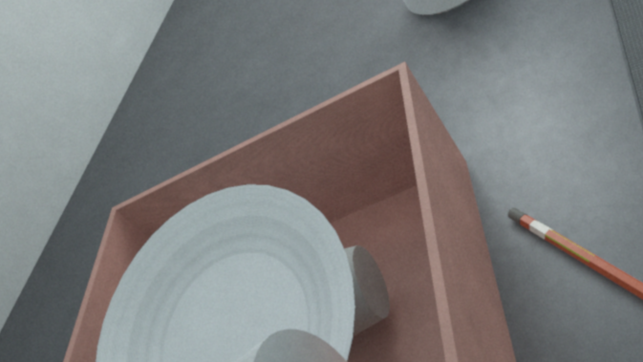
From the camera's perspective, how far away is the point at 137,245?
2.098 ft

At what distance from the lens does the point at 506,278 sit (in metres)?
0.50

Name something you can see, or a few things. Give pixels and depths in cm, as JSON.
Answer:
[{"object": "pencil", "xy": [589, 259], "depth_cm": 46.2}, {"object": "plate", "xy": [219, 297], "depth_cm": 49.2}]

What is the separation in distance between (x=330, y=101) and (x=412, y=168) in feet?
0.33

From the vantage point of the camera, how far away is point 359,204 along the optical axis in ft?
2.07

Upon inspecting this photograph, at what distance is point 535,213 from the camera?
1.721ft

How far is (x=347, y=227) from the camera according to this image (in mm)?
630

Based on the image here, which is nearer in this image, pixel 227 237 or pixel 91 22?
pixel 227 237

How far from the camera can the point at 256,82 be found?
3.050 ft

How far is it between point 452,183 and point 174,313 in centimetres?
22.4

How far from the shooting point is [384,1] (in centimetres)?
88.6

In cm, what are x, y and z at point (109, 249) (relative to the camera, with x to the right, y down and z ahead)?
(-18.2, 5.9, 60.5)

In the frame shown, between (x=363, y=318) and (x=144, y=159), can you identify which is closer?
(x=363, y=318)

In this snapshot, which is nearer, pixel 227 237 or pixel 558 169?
pixel 227 237

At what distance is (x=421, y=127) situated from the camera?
490 mm

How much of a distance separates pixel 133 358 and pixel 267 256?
0.397ft

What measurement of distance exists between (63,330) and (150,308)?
0.32 m

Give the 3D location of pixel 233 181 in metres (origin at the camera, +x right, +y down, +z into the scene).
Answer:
(-0.077, 0.000, 0.612)
